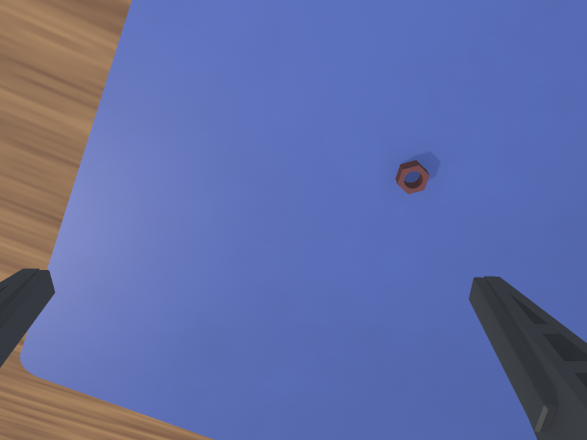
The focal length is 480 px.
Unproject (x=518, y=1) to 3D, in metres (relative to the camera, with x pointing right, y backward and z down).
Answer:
(0.088, -0.188, -0.086)

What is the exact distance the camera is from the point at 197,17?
0.196 m

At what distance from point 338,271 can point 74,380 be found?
0.588 feet

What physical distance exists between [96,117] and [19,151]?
43 mm

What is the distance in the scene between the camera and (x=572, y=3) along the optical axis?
7.38 inches

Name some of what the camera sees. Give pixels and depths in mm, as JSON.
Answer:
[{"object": "nut", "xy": [416, 183], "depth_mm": 223}]

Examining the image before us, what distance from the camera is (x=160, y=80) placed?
20.8cm

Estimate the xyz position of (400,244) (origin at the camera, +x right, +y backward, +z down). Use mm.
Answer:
(54, -243, 12)

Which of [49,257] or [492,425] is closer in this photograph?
[49,257]

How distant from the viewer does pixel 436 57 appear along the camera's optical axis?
19.9cm

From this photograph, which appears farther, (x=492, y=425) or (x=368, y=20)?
(x=492, y=425)

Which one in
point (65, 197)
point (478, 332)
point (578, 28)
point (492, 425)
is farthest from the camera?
point (492, 425)

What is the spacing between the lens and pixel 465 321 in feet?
0.867

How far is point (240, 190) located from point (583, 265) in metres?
0.178

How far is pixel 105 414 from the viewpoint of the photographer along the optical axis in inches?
12.27

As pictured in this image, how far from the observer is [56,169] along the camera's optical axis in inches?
9.09

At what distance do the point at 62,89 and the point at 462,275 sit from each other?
211mm

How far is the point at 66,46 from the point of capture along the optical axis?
204 mm
